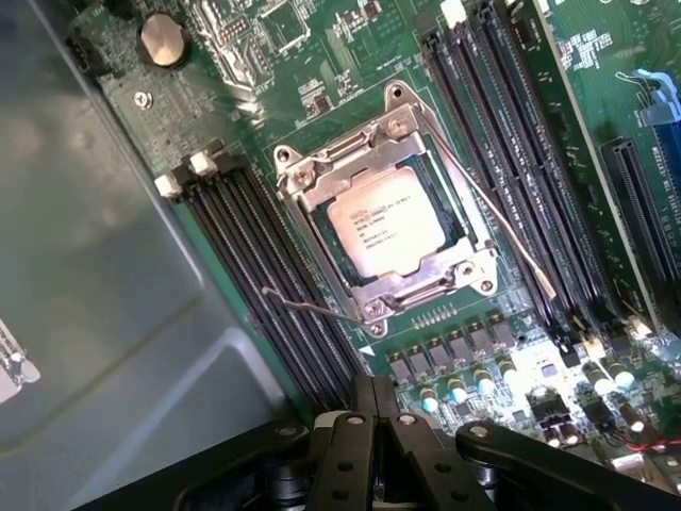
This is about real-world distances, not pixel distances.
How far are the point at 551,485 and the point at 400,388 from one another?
137 millimetres

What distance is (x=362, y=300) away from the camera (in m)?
0.20

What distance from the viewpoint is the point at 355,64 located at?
173 millimetres

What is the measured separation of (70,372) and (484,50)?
18.3 cm

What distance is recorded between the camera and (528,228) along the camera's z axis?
0.18m

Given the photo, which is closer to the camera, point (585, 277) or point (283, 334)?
point (585, 277)

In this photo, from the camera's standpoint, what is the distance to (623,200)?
0.17 metres

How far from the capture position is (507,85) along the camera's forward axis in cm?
16.3

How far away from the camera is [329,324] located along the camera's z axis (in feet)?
0.68

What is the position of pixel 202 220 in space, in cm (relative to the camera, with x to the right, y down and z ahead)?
(-6.5, -1.9, 19.9)

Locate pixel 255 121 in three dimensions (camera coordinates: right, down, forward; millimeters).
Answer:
(-38, -62, 187)

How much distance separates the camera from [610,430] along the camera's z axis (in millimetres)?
192

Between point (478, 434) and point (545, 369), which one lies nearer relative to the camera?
point (478, 434)

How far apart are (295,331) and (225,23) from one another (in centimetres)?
14.3

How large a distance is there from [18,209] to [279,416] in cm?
15.1

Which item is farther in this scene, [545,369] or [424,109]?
[545,369]

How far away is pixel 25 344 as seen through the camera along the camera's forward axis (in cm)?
11.7

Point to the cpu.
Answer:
[385,224]
